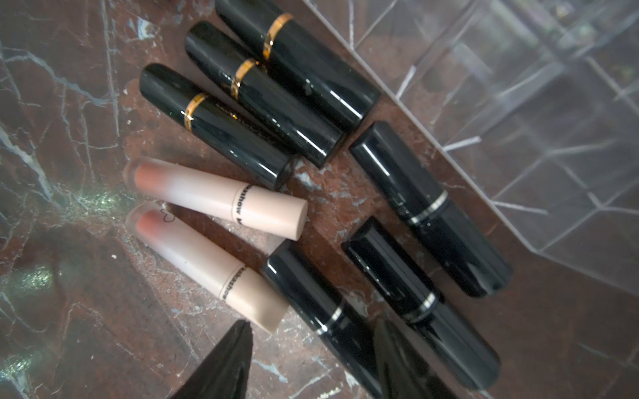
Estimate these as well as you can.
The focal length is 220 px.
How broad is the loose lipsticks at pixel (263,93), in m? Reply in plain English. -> To grasp the loose lipsticks at pixel (263,93), the gripper must open about 0.016 m.
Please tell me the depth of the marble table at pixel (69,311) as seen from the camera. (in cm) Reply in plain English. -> The estimated depth of the marble table at pixel (69,311) from the camera is 15.0 cm.
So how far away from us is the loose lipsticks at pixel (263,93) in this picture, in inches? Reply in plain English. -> The camera sees the loose lipsticks at pixel (263,93) at a depth of 3.7 in.
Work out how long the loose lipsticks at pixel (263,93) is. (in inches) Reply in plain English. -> The real-world length of the loose lipsticks at pixel (263,93) comes to approximately 3.1 in.
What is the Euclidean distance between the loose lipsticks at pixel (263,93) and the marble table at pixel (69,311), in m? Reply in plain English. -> Going straight from the loose lipsticks at pixel (263,93) to the marble table at pixel (69,311) covers 0.190 m.
